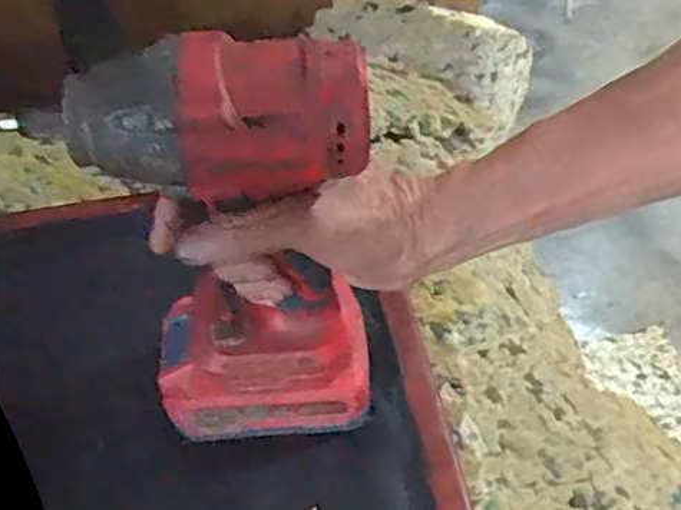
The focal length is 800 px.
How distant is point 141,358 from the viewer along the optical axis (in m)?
0.601

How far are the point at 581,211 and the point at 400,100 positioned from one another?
48.2cm

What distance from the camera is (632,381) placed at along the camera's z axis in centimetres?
138.9

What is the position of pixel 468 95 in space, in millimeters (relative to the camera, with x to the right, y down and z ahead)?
(151, -190, 956)

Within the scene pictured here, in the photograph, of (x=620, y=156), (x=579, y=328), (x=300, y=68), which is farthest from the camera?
(x=579, y=328)

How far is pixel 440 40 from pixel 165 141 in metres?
0.632

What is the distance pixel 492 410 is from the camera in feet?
1.974

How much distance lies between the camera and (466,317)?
2.108 feet

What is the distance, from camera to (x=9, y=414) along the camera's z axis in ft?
1.887

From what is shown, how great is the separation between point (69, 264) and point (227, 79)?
0.327m

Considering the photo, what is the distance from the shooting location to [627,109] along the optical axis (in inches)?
13.76

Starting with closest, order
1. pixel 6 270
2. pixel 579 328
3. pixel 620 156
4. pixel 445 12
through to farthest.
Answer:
pixel 620 156
pixel 6 270
pixel 445 12
pixel 579 328

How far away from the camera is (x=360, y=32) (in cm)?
86.4

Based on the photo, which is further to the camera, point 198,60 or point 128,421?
point 128,421

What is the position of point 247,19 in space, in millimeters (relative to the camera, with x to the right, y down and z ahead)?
(-105, -266, 901)

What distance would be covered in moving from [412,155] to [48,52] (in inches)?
19.84

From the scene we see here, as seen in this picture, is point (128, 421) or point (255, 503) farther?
point (128, 421)

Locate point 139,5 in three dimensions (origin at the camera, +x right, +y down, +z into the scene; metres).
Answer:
(-0.245, -0.305, 0.968)

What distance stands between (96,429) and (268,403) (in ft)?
0.659

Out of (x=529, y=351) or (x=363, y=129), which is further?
(x=529, y=351)

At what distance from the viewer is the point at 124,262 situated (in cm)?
59.5

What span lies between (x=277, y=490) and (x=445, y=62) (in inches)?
22.87

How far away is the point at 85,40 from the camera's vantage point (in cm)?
102.1
